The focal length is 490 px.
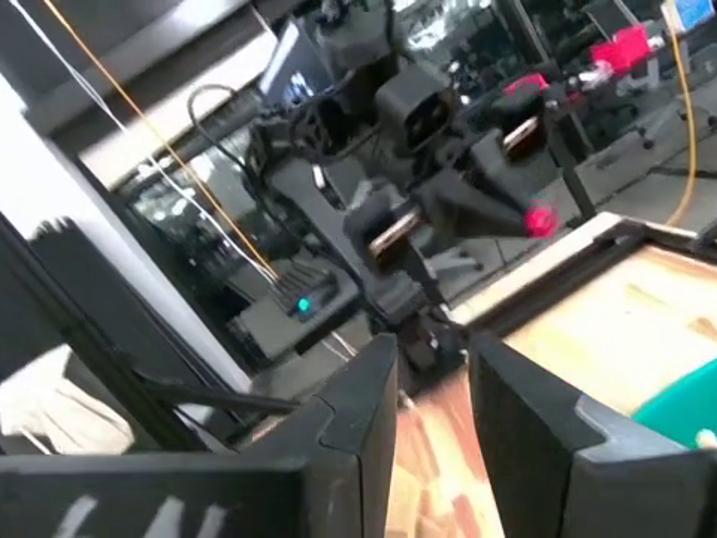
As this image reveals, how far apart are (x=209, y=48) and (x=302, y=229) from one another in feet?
9.933

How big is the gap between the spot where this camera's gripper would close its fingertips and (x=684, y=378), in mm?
295

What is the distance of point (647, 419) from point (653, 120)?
12.442ft

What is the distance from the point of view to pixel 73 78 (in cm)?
316.3

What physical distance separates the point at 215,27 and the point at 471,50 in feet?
5.728

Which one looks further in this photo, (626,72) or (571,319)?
(626,72)

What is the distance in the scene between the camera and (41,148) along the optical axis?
3209 millimetres

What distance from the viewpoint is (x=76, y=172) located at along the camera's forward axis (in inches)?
130.53

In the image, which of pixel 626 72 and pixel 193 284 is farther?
pixel 193 284

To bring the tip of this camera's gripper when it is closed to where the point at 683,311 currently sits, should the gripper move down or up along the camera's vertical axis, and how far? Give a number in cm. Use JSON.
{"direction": "down", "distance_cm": 2.9}

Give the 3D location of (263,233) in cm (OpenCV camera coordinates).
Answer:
(-67.7, -25.4, 356.9)

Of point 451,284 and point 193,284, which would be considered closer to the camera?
point 451,284

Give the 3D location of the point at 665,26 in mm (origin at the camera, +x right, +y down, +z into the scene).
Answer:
(1387, -1098, 2080)

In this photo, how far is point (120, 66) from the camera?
10.296 feet

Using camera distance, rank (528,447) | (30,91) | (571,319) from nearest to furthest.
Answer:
(528,447), (571,319), (30,91)

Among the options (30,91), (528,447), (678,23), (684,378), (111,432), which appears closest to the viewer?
(528,447)

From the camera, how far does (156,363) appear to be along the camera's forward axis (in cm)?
319.3

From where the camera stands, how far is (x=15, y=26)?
3.075 meters

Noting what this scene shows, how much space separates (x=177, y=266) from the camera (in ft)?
11.608

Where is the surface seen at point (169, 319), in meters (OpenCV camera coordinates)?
(-1.315, 0.351, 3.492)

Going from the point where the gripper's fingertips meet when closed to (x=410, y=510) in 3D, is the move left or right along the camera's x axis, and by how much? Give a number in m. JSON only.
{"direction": "right", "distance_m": 0.034}

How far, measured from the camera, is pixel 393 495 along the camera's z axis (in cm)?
51.2

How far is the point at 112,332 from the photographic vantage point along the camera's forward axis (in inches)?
123.51

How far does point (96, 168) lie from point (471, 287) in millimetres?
2603

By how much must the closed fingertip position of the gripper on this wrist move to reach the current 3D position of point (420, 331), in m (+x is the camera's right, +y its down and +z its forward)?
(0.072, 0.071, 0.587)

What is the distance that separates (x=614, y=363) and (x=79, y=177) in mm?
3580

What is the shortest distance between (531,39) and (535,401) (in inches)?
148.59
